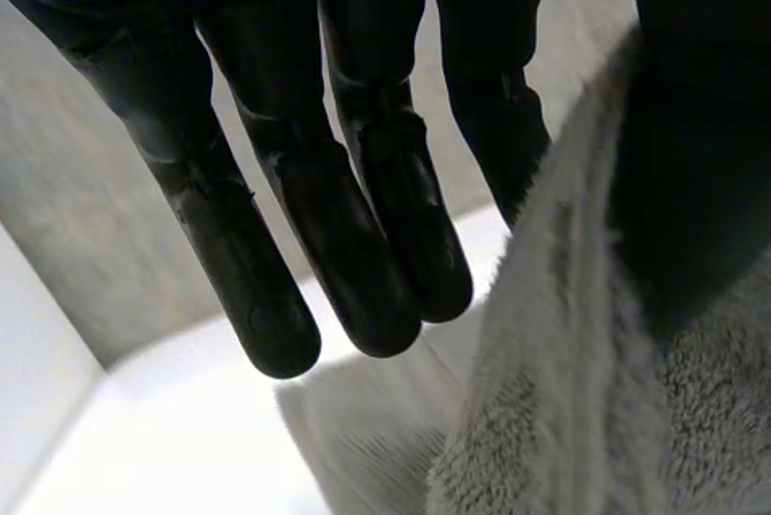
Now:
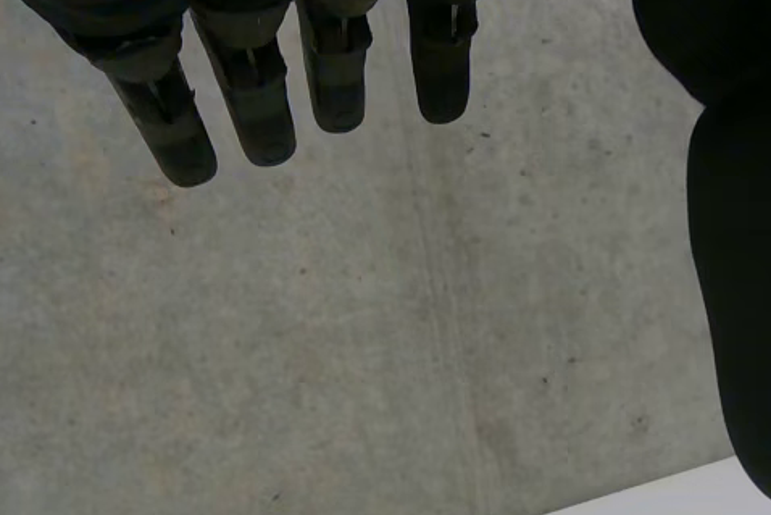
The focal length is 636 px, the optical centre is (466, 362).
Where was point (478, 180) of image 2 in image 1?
out of view
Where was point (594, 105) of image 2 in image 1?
out of view
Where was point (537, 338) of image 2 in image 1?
out of view
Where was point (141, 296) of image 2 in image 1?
out of view
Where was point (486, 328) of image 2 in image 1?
out of view
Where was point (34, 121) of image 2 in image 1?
out of view
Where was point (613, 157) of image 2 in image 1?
out of view
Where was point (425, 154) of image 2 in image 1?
out of view
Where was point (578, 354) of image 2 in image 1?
out of view
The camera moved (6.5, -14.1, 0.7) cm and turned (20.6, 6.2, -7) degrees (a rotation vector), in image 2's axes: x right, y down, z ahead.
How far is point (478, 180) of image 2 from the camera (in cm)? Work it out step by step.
Same point in image 1: out of view, so can't triangulate
Depth ≈ 67.2 cm
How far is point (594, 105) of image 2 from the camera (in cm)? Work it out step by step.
Same point in image 1: out of view, so can't triangulate
Depth ≈ 70.3 cm
